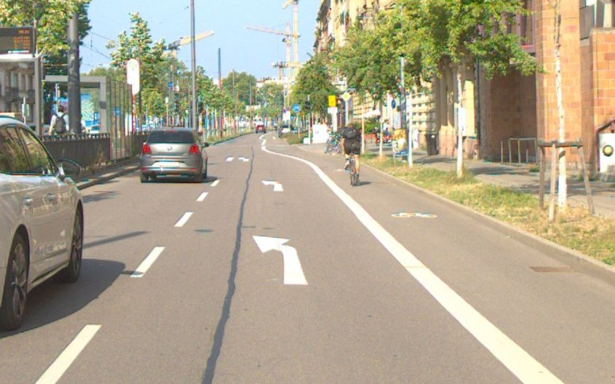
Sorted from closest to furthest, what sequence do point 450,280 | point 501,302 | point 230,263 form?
point 501,302 → point 450,280 → point 230,263

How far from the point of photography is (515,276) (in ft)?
41.5

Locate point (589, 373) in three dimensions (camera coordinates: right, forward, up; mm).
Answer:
(1786, 7646, -1094)

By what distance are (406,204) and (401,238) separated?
22.4 feet

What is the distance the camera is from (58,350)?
8.23 meters

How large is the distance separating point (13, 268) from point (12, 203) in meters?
0.48

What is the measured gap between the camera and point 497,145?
135 feet

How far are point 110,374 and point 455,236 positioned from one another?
10.2 m

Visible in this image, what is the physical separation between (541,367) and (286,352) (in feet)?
5.65

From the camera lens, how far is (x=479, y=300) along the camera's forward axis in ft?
35.7

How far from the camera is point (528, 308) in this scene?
1042 cm

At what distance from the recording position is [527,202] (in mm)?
21512

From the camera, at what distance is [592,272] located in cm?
1328

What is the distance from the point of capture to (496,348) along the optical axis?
8.49 metres

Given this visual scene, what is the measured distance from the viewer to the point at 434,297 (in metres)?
11.1

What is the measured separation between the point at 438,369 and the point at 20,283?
10.7ft

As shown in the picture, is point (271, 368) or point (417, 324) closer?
point (271, 368)

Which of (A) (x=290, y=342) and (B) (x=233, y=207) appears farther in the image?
(B) (x=233, y=207)

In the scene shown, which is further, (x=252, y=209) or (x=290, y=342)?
(x=252, y=209)

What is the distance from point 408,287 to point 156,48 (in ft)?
129

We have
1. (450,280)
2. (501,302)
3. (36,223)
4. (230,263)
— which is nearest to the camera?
(36,223)

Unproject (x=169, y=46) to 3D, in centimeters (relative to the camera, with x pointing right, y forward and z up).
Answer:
(-595, 5008, 594)

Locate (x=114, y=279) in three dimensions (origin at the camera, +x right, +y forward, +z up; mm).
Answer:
(-1947, 11832, -843)
